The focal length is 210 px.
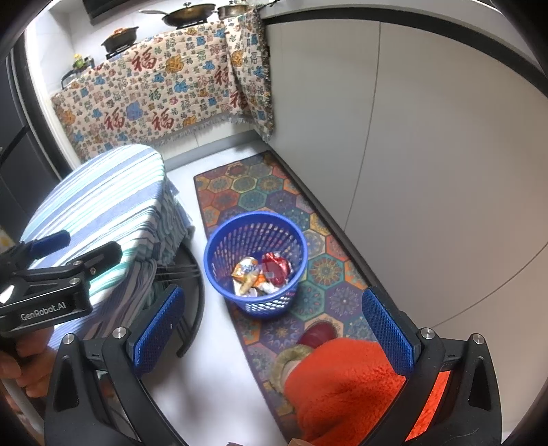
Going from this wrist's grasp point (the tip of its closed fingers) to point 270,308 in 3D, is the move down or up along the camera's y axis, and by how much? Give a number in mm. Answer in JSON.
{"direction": "down", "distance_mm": 176}

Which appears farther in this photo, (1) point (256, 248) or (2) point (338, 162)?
(1) point (256, 248)

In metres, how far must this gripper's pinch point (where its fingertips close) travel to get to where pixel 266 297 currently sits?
0.31

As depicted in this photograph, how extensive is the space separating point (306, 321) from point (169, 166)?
1.13 meters

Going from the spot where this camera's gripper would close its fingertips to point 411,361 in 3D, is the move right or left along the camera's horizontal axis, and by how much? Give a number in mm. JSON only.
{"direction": "right", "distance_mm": 52}

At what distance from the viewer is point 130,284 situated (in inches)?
11.71

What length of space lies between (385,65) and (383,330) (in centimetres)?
41.6

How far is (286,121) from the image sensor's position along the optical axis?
0.76 meters

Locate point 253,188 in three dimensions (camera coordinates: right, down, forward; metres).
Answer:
(-0.090, -0.183, 1.014)

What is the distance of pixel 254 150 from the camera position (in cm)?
123.5

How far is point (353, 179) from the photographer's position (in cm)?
53.3

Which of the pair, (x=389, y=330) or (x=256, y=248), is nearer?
(x=389, y=330)

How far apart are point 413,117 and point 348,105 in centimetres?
18.2

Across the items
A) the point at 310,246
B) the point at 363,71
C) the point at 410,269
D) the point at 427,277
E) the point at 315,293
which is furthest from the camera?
the point at 310,246

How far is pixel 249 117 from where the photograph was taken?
1021mm

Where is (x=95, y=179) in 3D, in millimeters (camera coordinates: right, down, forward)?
(-501, -133, 433)

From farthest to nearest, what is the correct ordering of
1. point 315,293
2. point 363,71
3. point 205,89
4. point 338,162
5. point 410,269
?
point 205,89 → point 315,293 → point 338,162 → point 410,269 → point 363,71

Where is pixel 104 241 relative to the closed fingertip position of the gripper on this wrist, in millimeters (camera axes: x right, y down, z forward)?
(-299, -11, 159)

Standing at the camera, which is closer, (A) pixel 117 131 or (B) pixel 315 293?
(B) pixel 315 293

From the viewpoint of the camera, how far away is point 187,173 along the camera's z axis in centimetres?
114.7

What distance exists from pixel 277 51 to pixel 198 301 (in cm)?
92.2

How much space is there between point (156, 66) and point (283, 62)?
2.055ft

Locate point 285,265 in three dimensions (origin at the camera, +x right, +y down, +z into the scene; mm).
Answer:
(39, 112, 598)

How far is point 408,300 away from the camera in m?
0.46

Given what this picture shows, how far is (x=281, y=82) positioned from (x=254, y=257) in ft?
2.10

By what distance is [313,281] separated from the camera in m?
0.70

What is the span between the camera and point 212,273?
1.624 feet
